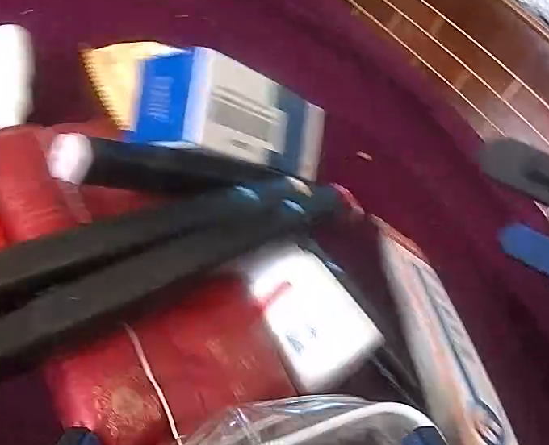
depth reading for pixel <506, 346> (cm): 23.7
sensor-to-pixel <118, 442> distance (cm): 11.9
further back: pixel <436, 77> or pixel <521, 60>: pixel <436, 77>
